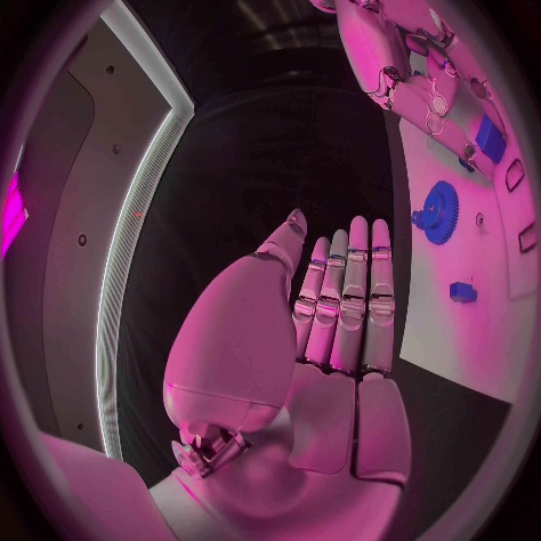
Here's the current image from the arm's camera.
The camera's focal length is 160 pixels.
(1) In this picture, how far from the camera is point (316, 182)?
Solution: roughly 58 cm
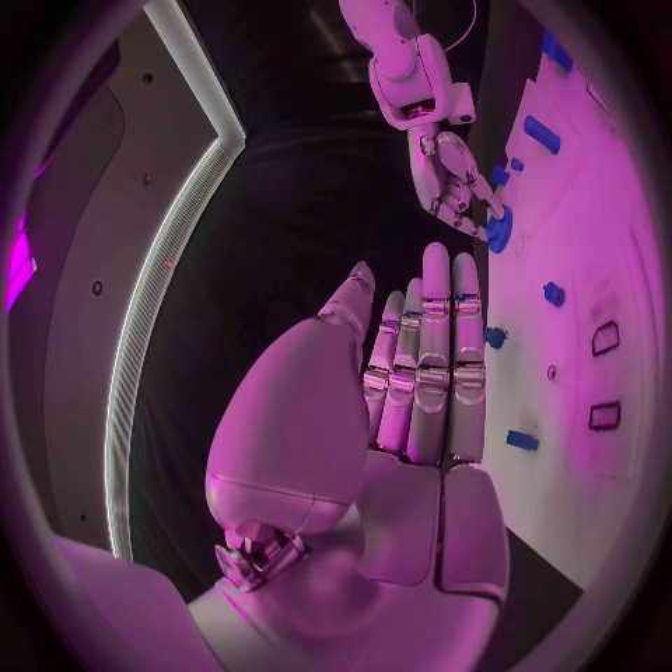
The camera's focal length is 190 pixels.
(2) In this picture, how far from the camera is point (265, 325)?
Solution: roughly 67 cm
